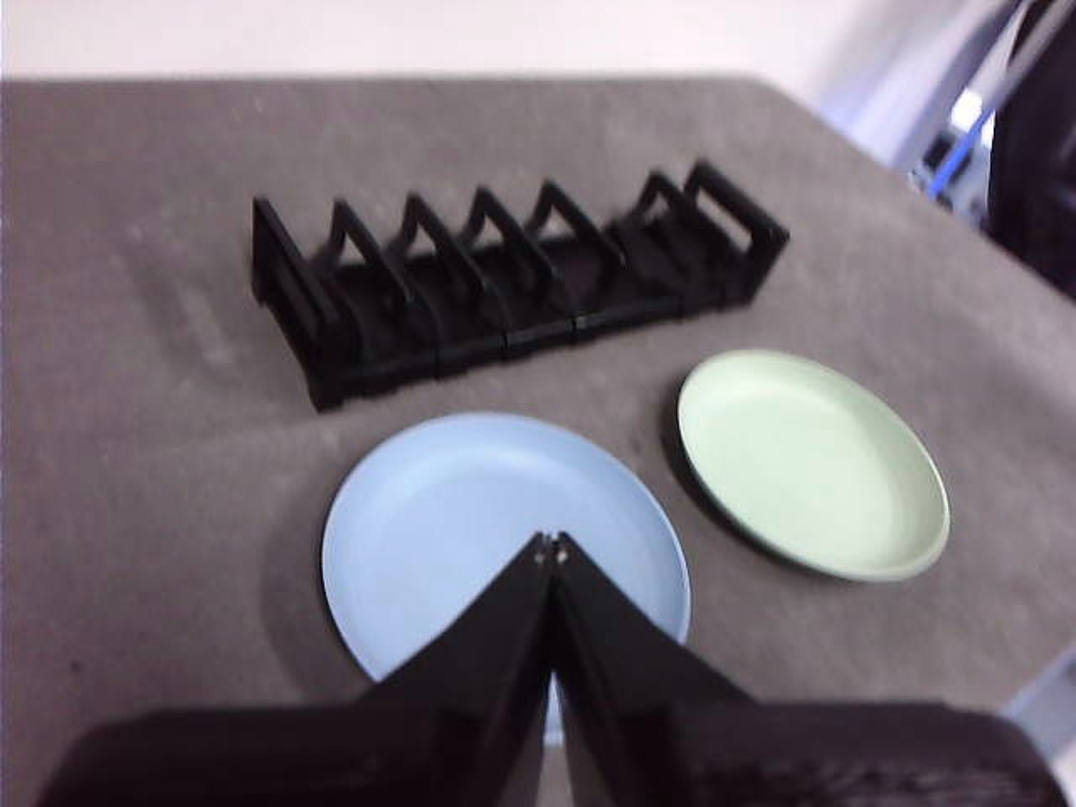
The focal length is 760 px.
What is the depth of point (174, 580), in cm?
37.7
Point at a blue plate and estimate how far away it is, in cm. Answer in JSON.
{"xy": [490, 538], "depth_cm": 44.3}
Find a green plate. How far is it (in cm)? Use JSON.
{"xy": [811, 459], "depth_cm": 56.1}
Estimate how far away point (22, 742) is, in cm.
31.4
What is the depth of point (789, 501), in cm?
52.6
